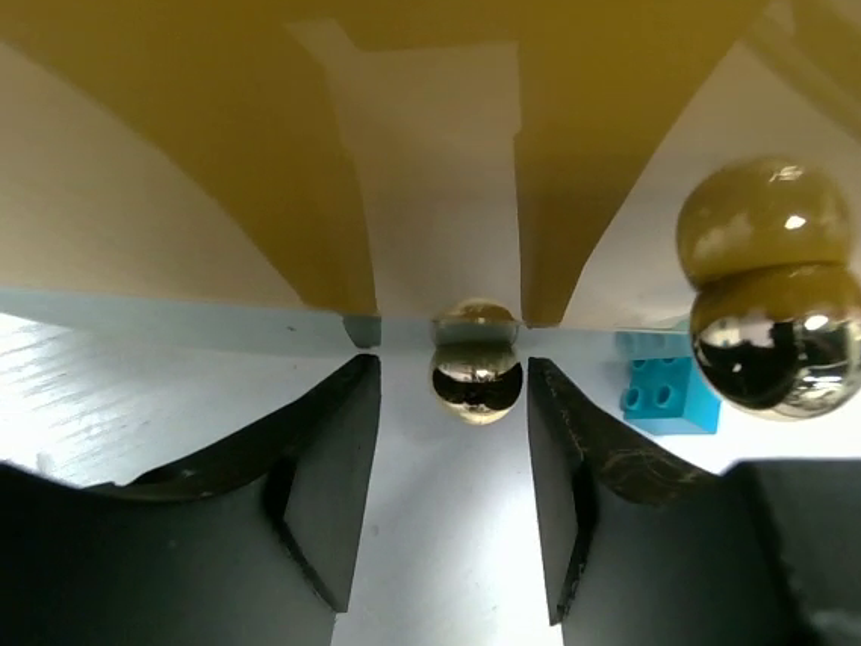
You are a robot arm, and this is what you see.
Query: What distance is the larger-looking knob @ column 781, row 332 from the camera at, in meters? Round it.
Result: Approx. 0.07 meters
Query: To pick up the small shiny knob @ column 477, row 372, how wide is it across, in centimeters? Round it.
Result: Approx. 2 centimeters
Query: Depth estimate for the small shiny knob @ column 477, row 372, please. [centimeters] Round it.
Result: Approx. 14 centimeters
